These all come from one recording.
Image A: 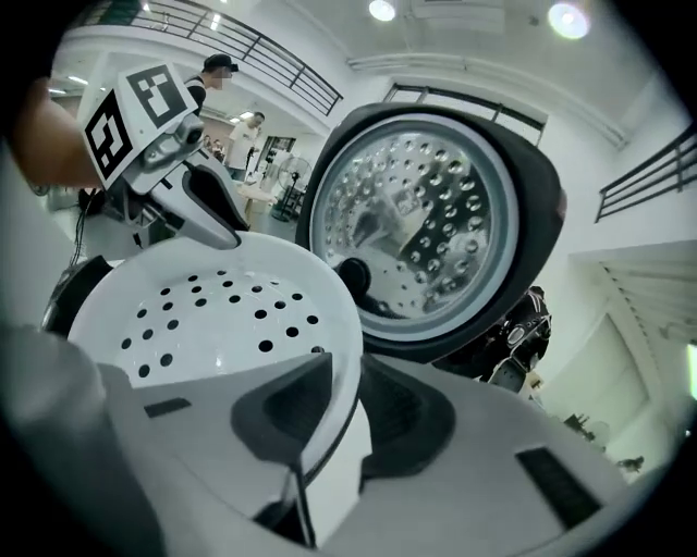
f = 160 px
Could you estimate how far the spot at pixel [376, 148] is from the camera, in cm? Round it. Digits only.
16
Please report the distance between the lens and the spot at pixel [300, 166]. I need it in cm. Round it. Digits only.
379
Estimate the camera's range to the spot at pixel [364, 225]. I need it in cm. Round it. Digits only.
19
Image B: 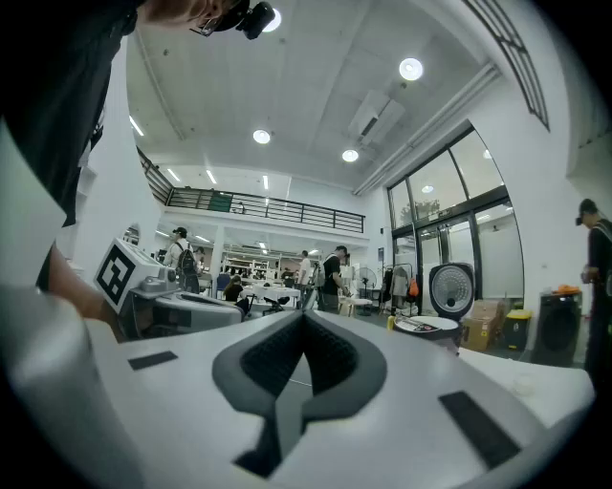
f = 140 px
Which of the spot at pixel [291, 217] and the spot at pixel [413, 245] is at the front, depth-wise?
spot at pixel [413, 245]
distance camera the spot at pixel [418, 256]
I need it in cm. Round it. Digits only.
346
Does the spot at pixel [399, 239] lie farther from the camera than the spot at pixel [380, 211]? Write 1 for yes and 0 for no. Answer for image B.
0
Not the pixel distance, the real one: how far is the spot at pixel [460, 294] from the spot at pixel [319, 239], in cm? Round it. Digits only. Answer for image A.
18
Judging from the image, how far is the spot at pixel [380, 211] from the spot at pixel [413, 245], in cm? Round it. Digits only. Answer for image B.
185
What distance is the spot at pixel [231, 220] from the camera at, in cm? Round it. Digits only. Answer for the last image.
436
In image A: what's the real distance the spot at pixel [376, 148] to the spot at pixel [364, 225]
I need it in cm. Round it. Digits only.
9
